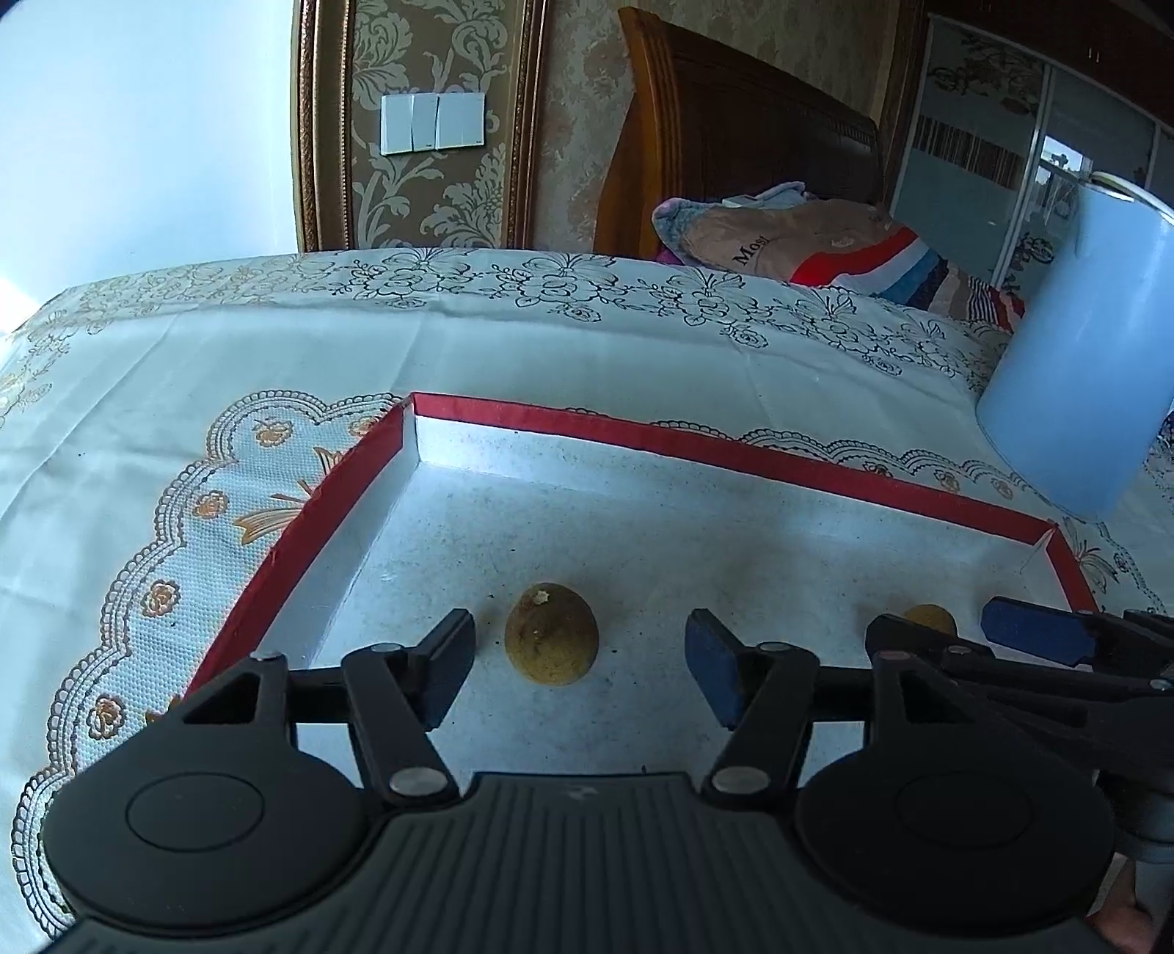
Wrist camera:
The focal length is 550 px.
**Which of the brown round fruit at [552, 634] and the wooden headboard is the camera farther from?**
The wooden headboard.

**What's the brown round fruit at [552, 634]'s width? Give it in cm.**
2.7 centimeters.

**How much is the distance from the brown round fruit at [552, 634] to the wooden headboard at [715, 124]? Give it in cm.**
122.8 centimeters.

